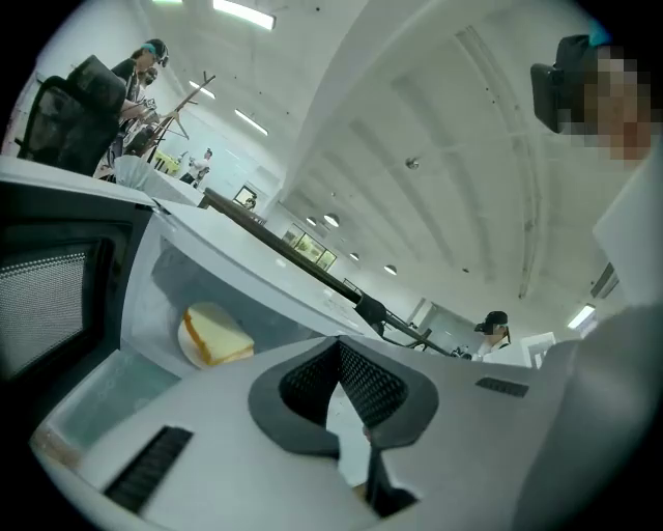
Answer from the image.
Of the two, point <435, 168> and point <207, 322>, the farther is point <435, 168>.
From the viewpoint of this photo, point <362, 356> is 0.08 meters away.
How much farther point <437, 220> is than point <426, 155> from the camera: 0.88 meters.
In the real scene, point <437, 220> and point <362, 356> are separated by 3.55 meters, point to point.
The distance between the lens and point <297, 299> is 0.19 meters.
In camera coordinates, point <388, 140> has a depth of 2.13 meters.
